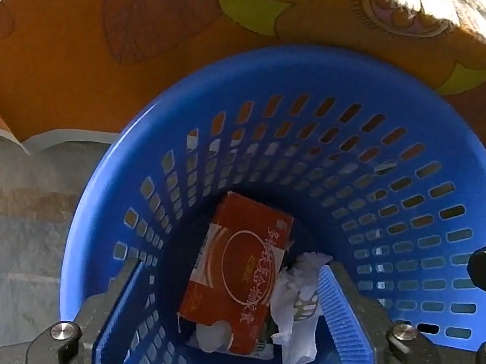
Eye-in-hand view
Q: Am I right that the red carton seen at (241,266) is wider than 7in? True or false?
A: false
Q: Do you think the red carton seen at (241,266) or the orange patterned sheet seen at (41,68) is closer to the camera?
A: orange patterned sheet
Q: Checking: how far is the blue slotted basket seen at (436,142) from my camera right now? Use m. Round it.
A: 0.18
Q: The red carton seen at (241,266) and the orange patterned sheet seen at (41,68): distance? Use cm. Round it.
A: 24
